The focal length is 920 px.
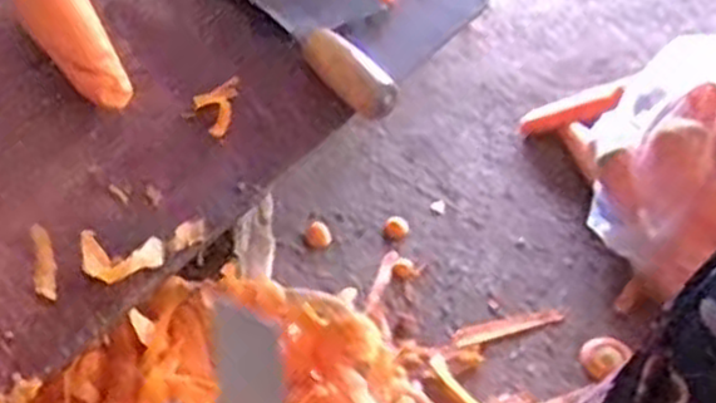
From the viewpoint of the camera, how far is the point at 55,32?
62.1 centimetres

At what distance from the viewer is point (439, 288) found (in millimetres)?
1011

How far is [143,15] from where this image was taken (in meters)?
0.710

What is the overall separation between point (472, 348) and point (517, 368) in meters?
0.048

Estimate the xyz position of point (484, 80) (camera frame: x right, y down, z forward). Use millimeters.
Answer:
(158, -153, 1222)

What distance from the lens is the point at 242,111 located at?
0.631 m

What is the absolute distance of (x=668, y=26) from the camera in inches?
52.61

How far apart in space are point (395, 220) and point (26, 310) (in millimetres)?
608

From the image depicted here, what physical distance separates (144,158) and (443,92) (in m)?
0.664

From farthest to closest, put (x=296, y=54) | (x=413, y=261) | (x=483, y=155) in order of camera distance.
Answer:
1. (x=483, y=155)
2. (x=413, y=261)
3. (x=296, y=54)

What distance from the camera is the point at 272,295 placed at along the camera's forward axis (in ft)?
2.036

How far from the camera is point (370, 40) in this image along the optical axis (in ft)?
2.309

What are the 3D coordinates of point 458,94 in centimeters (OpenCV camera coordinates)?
(12.4, -13.4, 120.8)

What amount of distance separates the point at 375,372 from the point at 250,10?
297mm

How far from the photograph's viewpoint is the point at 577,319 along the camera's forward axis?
3.343 feet

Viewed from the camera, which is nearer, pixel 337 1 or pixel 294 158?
pixel 294 158

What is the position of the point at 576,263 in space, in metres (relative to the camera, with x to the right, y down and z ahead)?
(0.235, 0.068, 1.052)

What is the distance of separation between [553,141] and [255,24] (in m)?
0.560

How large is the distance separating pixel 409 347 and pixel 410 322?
0.031 meters

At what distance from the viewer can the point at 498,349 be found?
38.15 inches

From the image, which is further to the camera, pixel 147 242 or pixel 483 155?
pixel 483 155

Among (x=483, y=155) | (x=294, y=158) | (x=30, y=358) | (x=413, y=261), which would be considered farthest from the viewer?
(x=483, y=155)

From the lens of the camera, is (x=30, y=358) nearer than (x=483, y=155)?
Yes
